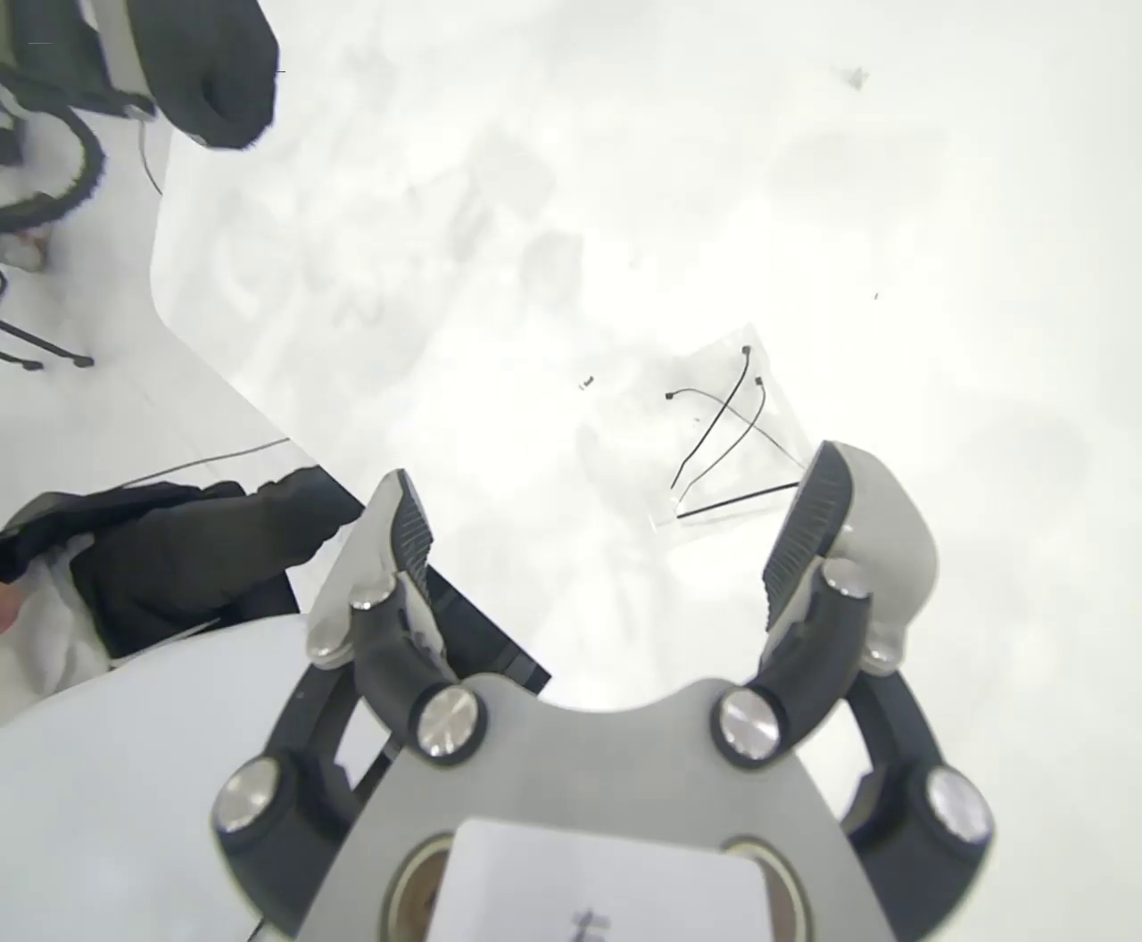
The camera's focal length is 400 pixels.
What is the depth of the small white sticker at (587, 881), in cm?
4.5
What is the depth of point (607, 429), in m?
0.267
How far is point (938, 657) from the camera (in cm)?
22.0
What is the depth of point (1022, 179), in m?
0.182
